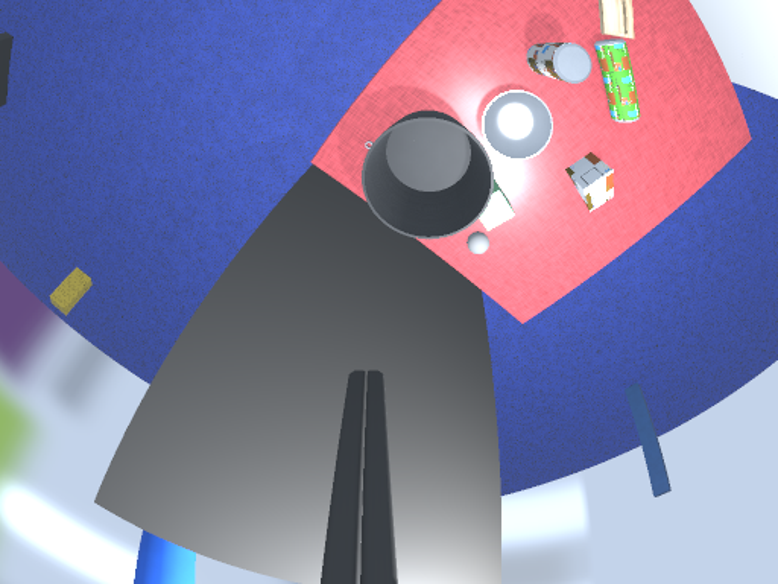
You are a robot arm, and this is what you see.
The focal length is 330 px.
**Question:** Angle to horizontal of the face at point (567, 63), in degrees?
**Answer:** 0

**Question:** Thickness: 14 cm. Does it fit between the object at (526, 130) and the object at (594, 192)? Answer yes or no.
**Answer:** no

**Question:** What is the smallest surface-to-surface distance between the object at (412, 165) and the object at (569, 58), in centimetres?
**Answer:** 14

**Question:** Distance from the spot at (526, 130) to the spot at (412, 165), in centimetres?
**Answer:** 20

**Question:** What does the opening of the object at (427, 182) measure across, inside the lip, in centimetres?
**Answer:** 17

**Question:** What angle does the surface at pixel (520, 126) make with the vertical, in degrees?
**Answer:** 90

